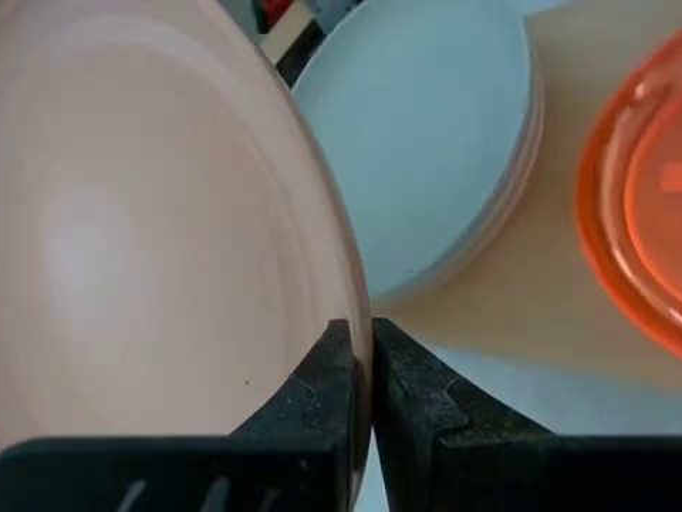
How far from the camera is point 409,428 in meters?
0.071

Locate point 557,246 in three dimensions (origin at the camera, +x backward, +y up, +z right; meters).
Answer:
(-0.222, 0.004, 0.103)

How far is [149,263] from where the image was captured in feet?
0.494

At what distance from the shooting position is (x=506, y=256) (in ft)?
0.778

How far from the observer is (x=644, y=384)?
187mm

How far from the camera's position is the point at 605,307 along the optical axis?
20.3cm

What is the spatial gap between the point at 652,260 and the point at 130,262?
20.3 cm

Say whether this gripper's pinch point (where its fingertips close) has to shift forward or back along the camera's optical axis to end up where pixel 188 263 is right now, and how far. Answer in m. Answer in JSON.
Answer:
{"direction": "forward", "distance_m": 0.033}

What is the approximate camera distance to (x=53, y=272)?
174 mm

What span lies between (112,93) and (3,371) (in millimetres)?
125

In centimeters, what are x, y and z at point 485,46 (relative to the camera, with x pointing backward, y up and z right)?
(-24.7, 11.1, 7.6)

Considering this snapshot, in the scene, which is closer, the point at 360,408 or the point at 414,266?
the point at 360,408

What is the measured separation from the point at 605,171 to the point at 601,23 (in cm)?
8.7

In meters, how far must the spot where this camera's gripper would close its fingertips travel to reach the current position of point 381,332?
0.017

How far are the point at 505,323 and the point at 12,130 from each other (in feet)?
0.742

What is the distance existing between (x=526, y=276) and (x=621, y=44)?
12.2cm

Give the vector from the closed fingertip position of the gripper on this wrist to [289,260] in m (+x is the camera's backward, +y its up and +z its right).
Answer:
(-0.010, 0.019, -0.020)

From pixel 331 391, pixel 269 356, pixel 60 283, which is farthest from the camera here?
pixel 60 283

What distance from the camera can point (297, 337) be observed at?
0.400ft

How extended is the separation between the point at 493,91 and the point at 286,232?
0.176m

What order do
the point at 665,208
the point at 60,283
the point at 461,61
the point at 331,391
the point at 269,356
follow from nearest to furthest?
the point at 331,391 < the point at 269,356 < the point at 60,283 < the point at 665,208 < the point at 461,61

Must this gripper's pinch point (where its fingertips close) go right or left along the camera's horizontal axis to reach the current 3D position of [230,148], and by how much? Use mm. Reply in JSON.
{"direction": "left", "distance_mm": 36}

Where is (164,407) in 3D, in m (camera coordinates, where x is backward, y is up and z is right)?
(-0.155, -0.052, -0.061)

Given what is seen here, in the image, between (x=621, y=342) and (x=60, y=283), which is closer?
(x=60, y=283)

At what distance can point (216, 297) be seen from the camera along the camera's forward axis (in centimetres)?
13.9

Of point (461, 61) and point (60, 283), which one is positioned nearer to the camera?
point (60, 283)

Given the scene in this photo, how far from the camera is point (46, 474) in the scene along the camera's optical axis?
0.111ft
